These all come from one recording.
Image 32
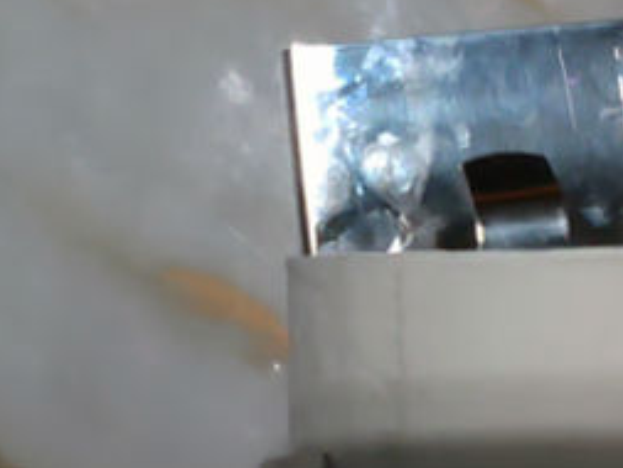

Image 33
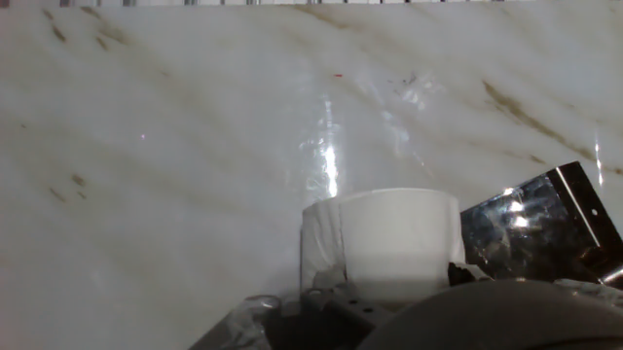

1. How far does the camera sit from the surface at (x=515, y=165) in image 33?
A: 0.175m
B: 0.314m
B
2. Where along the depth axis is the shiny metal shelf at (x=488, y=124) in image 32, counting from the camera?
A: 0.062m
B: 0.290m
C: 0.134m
B
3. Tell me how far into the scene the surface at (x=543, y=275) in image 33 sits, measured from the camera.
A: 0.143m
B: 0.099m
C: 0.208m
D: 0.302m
D
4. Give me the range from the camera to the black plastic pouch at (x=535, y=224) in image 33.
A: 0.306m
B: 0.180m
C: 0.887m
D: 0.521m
A
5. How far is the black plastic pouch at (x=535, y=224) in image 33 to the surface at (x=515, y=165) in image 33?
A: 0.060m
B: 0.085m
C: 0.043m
C
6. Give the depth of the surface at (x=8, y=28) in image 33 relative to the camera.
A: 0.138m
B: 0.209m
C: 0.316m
C
